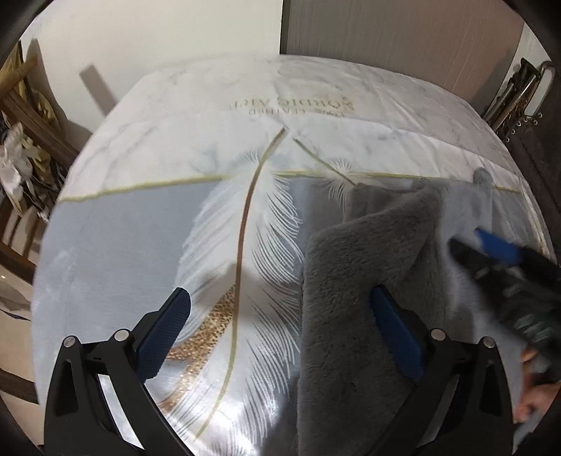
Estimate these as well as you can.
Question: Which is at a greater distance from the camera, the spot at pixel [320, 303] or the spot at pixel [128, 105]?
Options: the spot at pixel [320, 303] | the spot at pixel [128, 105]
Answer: the spot at pixel [128, 105]

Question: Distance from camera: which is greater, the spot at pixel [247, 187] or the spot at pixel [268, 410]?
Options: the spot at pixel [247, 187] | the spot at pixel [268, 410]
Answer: the spot at pixel [247, 187]

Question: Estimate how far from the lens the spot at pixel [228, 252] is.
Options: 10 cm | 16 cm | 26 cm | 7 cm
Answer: 16 cm

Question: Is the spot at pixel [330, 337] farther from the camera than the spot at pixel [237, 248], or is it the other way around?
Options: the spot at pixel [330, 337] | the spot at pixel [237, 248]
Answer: the spot at pixel [237, 248]

